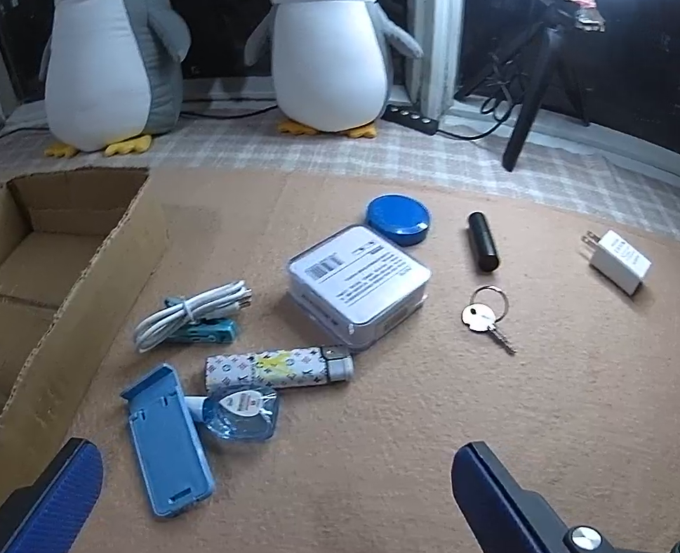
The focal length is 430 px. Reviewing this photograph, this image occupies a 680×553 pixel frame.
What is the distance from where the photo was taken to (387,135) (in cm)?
45.7

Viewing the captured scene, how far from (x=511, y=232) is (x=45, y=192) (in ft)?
1.290

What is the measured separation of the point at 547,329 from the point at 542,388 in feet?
0.157

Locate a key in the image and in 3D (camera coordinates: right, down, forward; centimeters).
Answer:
(483, 317), at (9.5, 2.5, 27.4)

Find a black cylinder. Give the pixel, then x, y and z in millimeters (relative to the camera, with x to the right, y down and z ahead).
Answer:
(483, 242), at (106, -26, 308)

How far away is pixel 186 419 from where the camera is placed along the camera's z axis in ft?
0.658

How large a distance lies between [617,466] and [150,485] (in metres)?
0.264

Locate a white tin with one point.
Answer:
(358,278)

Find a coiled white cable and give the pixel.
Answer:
(193, 314)

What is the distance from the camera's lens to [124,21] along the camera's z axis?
0.367m

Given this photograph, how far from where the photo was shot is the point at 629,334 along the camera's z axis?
27.0 cm

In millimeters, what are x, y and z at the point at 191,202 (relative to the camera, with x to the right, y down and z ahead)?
(-128, -66, 360)

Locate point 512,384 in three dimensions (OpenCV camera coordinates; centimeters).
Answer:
(10.5, 6.2, 24.0)

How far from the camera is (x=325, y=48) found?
378mm

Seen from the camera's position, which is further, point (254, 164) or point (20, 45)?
point (20, 45)

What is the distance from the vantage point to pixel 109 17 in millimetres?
357

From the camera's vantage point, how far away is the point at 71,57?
37.2 cm

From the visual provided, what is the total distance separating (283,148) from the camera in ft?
1.417

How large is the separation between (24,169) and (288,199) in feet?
1.207

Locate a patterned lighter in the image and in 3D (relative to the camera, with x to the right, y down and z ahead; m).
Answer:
(280, 367), at (-0.032, 0.050, 0.233)

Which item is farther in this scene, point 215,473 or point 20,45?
point 20,45

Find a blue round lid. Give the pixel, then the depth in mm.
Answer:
(398, 219), 324 mm

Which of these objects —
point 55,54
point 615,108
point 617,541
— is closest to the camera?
point 617,541
